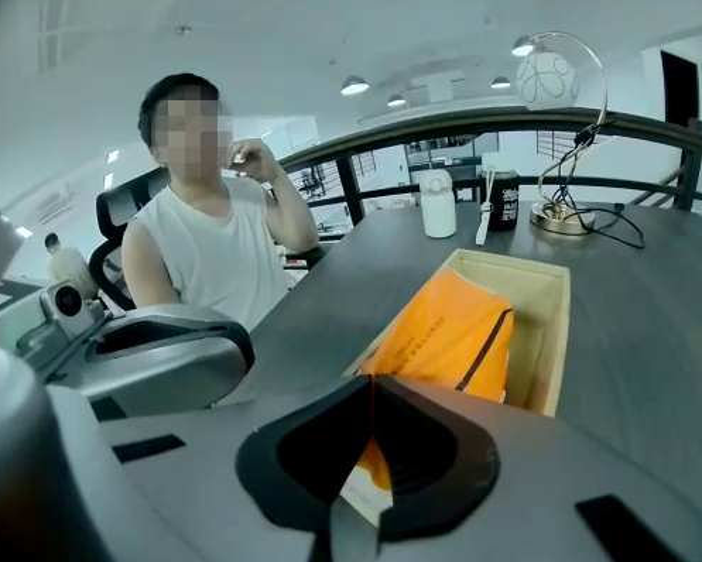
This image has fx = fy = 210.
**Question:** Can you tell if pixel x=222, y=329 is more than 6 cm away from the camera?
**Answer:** yes

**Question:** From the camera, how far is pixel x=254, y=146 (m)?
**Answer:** Around 0.382 m.

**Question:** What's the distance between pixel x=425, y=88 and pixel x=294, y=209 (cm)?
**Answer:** That's roughly 577.9 cm.

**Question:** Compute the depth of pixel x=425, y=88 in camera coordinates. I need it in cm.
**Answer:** 382.3 cm or so.

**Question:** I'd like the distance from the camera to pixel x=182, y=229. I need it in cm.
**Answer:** It's roughly 41.9 cm from the lens.

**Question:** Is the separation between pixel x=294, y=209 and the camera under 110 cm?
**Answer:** yes

